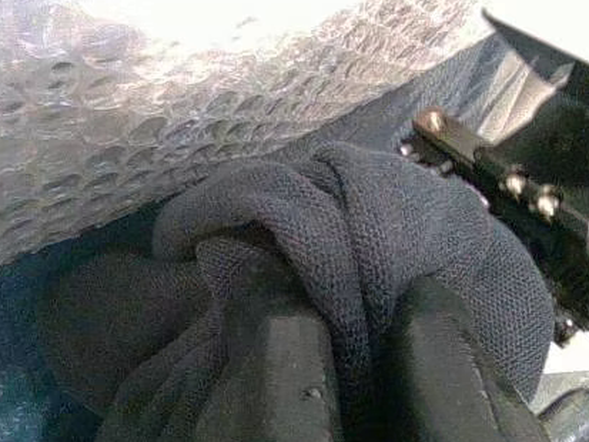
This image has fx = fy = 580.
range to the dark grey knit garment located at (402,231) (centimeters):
8.2
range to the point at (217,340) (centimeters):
8.7
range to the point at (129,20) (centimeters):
8.5
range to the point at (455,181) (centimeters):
10.6
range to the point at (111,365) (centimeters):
13.4
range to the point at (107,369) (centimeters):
13.6
